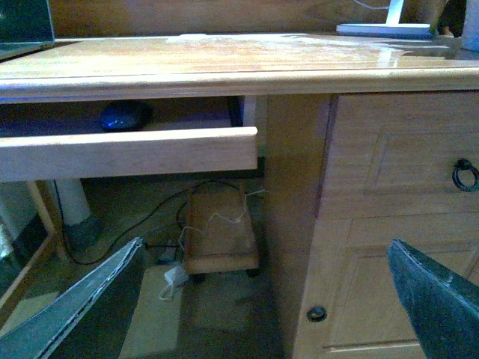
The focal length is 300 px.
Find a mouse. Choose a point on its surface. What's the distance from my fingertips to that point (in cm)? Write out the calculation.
Where the fingertips would meet: at (263, 250), depth ≈ 10.0 cm
Mouse: at (123, 115), depth ≈ 33.9 cm
Forward = object depth - fingertip depth = 33.9 - 10.0 = 23.9 cm
Right of the fingertips ≈ -14.0 cm
Down from the fingertips ≈ -10.0 cm
Total distance = sqrt(forward^2 + right^2 + down^2) = sqrt(23.9^2 + (-14.0)^2 + (-10.0)^2) = 29.4 cm
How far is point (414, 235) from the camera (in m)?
0.484
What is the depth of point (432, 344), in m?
0.081
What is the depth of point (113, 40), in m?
0.670
